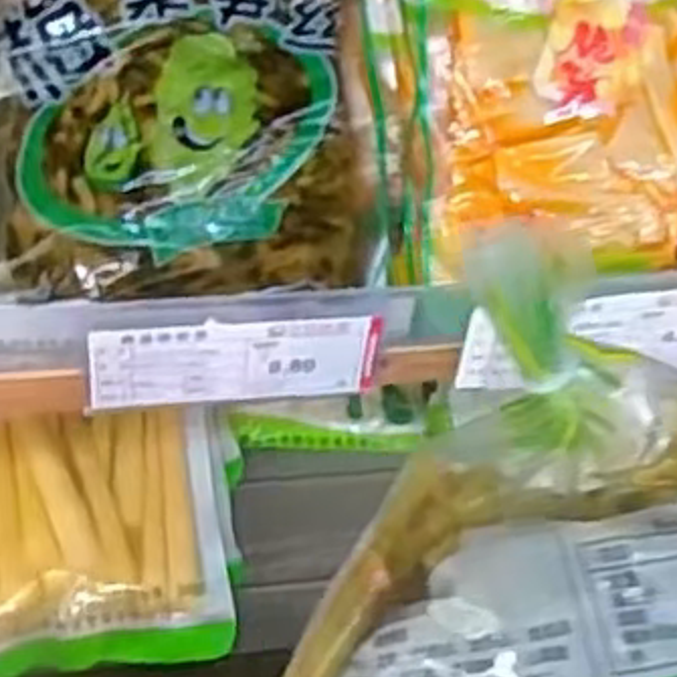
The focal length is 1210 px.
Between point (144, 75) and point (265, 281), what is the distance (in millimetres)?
83

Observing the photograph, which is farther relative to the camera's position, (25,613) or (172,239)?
(25,613)

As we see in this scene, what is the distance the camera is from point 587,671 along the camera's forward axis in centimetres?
19.8

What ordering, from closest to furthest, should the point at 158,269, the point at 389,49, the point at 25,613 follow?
the point at 158,269, the point at 389,49, the point at 25,613

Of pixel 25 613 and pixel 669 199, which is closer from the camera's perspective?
pixel 669 199

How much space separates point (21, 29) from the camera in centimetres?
40.5

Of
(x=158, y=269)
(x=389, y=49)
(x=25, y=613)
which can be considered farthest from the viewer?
(x=25, y=613)

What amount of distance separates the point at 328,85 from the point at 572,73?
8.5 cm

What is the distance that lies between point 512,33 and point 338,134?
70mm

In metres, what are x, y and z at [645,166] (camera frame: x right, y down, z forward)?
(0.106, -0.060, 0.419)

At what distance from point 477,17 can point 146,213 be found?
13.2 centimetres

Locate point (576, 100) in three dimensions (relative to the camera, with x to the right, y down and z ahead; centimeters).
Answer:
(8.2, -8.3, 41.5)

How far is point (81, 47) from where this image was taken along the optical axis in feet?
1.335

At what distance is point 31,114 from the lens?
1.323ft

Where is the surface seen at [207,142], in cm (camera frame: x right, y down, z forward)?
(-4.4, -6.6, 40.1)

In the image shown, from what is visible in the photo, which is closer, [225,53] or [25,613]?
[225,53]

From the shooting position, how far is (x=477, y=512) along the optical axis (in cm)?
22.6

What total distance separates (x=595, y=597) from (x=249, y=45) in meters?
0.272

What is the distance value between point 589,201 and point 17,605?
33.0 centimetres

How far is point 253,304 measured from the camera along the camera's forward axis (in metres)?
0.386

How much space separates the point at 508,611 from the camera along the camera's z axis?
0.202 m

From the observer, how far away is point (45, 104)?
405mm

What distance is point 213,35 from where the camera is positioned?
41.5 cm
